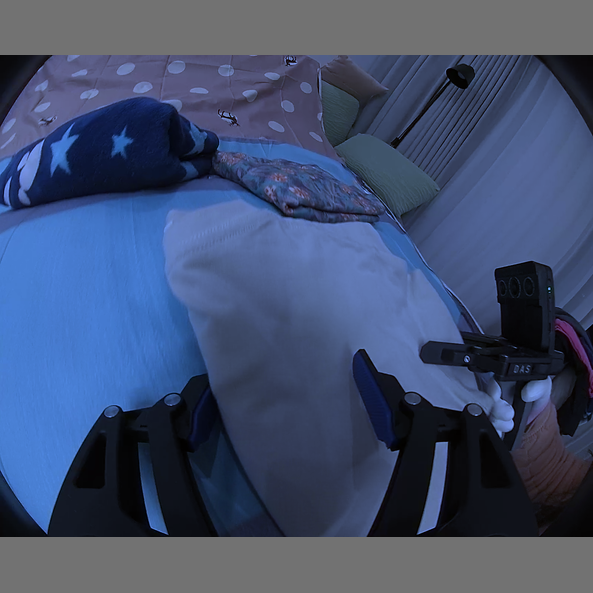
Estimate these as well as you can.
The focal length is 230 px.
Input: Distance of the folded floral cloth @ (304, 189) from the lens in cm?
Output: about 21.3 centimeters
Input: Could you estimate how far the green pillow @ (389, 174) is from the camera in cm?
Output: about 84.9 centimeters
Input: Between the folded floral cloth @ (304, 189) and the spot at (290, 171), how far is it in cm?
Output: about 3.4 centimeters
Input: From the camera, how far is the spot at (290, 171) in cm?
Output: about 22.5 centimeters
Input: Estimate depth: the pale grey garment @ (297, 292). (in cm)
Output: about 14.0 centimeters
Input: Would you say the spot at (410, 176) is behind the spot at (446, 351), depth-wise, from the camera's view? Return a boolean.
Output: true
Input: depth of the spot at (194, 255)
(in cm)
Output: about 10.7 centimeters
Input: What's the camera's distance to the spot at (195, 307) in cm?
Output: about 10.2 centimeters
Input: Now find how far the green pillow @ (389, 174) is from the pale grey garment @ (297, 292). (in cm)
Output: about 98.7 centimeters
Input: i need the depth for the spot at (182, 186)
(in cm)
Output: about 19.1 centimeters
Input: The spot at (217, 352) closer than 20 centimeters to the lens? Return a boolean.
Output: true
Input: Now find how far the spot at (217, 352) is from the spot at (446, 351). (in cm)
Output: about 16.3 centimeters
